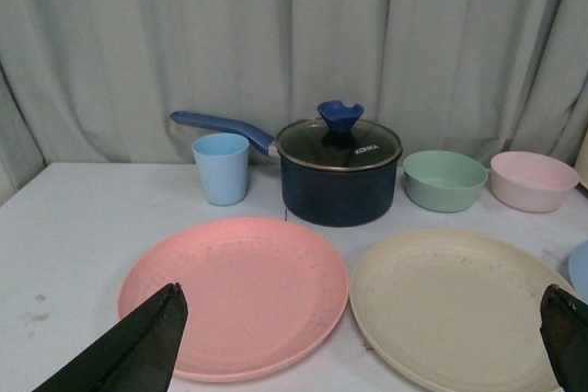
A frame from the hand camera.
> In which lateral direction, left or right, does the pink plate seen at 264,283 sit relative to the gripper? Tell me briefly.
Left, no doubt.
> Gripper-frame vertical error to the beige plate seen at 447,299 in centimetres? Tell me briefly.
Looks like 25.2 centimeters down.
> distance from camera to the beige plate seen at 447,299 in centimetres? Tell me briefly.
It's 45.6 centimeters away.
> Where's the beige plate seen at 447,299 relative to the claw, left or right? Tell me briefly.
I'd say right.
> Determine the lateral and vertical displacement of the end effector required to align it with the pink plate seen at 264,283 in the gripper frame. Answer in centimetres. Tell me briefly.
The gripper should go 6.4 centimeters left and 25.7 centimeters down.
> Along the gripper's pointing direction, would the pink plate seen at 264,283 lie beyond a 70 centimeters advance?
nope
